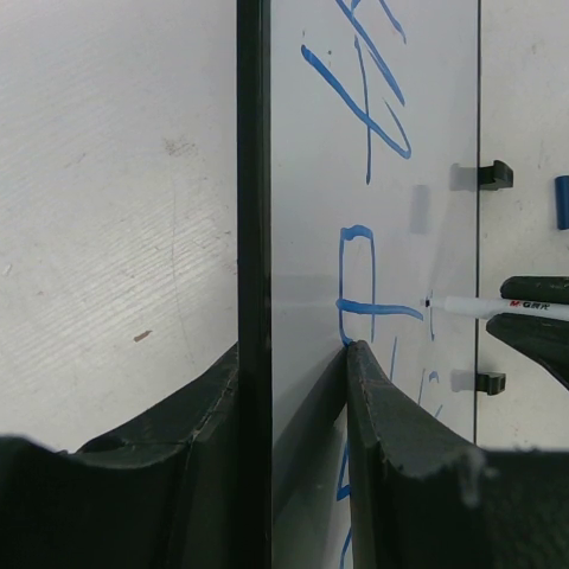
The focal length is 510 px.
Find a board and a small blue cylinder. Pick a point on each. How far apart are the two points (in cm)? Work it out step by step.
Board: pixel (373, 58), depth ≈ 16.4 cm
Small blue cylinder: pixel (562, 183), depth ≈ 39.6 cm
Gap across the image ≈ 17.1 cm
Depth gap = 39.6 - 16.4 = 23.2 cm
Distance = √(gap across the image² + depth gap²) = √(17.1² + 23.2²) = 28.8 cm
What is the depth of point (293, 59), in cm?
11.2
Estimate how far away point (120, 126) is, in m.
0.337
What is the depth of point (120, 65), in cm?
33.6
